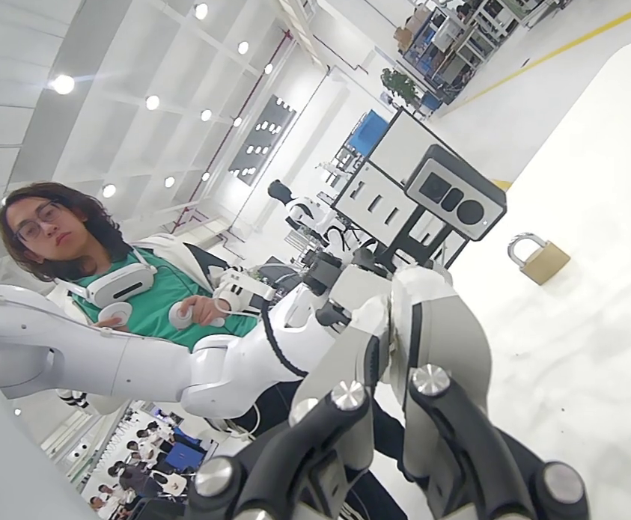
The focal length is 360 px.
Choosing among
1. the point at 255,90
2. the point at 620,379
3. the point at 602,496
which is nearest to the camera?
the point at 602,496

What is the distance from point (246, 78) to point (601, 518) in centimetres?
727.0

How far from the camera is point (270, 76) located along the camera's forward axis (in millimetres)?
6425

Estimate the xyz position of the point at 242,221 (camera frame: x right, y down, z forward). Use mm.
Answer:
(-1285, -725, 6781)

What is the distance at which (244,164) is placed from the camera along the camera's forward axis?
6694 mm

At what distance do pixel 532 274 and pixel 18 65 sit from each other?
15.258 ft

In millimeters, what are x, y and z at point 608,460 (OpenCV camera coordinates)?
(194, 133, 195)

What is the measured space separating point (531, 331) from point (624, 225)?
0.448 feet

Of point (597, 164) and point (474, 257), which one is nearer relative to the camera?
point (597, 164)

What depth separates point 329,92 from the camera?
20.668 ft

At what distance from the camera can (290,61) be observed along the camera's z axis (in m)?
6.361

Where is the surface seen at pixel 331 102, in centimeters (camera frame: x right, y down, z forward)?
(30.2, -270.2, 631.4)

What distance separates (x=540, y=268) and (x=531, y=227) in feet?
0.390

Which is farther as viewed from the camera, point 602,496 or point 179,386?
point 179,386

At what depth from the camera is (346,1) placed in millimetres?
5259

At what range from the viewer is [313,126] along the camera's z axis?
638.4 cm

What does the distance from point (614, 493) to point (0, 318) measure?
0.651 metres

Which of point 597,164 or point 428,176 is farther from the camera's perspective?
point 597,164

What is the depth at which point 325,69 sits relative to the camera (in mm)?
6291

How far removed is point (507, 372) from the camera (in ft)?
1.109

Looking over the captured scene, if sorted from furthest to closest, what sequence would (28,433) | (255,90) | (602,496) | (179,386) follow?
1. (255,90)
2. (179,386)
3. (28,433)
4. (602,496)

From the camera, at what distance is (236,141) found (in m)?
6.771

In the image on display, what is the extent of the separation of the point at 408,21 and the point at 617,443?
6333mm
